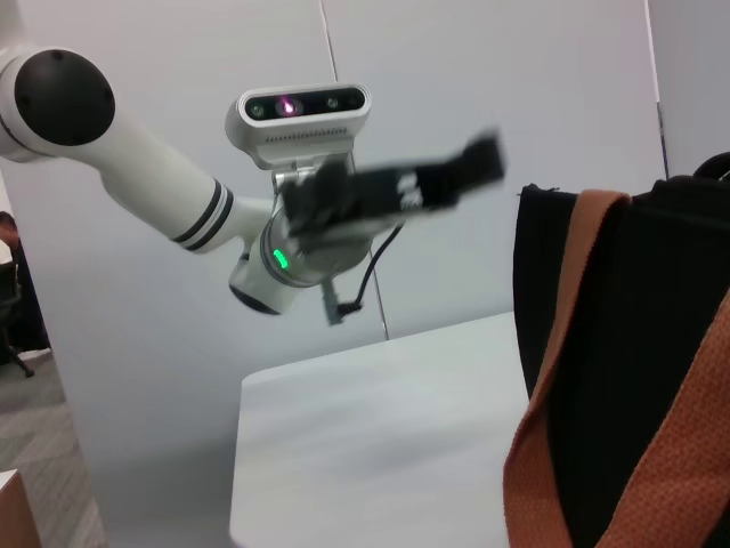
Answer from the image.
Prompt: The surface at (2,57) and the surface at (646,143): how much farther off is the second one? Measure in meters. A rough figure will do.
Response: 0.48

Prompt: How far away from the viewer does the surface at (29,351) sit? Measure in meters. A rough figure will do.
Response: 4.38

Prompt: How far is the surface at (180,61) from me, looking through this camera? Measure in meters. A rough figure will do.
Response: 0.80

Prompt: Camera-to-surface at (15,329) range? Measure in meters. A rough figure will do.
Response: 4.25

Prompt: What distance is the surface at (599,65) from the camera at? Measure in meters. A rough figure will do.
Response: 0.90

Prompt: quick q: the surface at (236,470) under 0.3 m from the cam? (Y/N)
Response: N

